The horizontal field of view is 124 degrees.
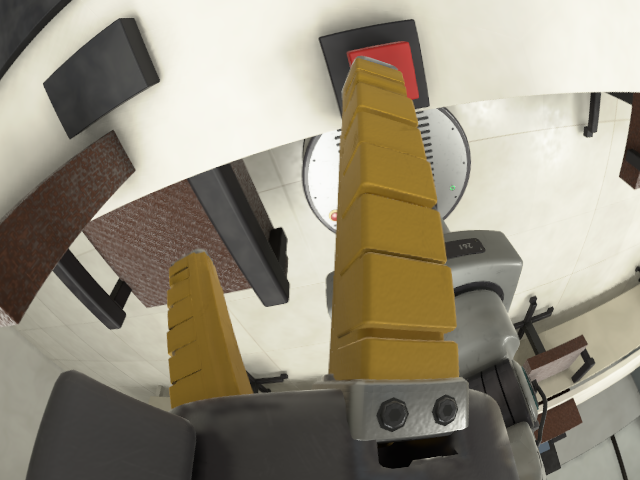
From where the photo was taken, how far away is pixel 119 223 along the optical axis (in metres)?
0.624

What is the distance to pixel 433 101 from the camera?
270 mm

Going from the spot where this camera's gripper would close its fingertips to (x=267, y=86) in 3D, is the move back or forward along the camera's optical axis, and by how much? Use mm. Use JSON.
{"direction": "forward", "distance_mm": 118}

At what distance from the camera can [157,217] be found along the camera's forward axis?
0.620 metres

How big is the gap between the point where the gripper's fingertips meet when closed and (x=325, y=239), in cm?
123.2

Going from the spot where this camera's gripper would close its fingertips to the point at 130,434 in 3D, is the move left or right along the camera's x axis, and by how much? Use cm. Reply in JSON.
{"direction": "left", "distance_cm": 2.4}

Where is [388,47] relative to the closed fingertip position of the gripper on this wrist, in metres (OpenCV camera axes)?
(0.053, -0.143, 0.051)

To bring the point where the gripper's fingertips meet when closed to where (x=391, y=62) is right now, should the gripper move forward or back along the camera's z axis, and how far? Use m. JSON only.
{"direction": "forward", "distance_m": 0.059}

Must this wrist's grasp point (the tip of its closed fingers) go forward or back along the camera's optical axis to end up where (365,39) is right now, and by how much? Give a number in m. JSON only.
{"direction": "forward", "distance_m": 0.068}

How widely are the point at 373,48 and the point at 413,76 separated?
4.0 cm

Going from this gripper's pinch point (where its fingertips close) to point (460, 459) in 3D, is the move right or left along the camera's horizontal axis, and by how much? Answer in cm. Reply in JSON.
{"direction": "right", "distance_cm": 2.0}

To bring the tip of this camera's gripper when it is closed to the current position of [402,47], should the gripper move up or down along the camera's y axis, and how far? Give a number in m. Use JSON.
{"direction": "up", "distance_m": 0.144}

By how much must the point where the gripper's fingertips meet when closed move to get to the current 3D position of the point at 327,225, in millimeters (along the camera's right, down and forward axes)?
(26, -44, 876)

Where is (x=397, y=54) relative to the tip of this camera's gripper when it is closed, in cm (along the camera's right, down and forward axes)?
(6.1, -13.9, 5.4)

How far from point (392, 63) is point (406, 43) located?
0.021 meters

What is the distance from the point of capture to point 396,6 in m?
0.209

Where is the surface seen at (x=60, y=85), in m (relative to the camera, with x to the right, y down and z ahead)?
(-0.277, -0.165, 0.198)

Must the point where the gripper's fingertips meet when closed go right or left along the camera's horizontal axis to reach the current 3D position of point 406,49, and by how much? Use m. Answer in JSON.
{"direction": "right", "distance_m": 0.068}

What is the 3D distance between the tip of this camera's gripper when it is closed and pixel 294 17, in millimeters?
212

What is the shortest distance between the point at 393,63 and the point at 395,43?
17mm
